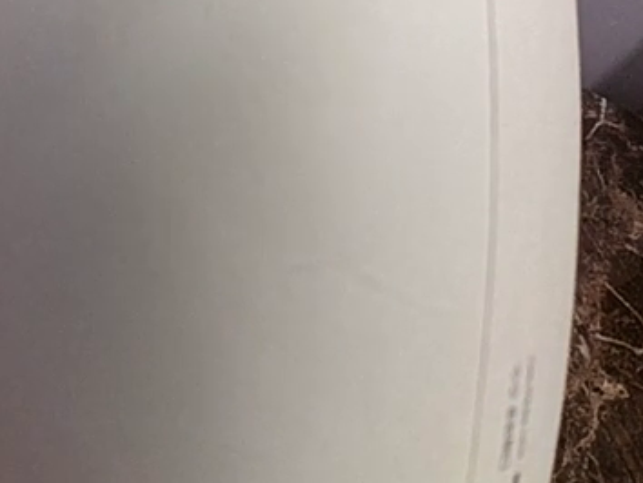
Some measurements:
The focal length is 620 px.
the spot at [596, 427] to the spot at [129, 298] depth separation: 22.0 cm
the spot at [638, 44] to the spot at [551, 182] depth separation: 48.0 cm
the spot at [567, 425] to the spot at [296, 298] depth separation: 21.9 cm
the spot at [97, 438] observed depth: 4.7 cm
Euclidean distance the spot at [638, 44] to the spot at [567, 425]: 42.9 cm
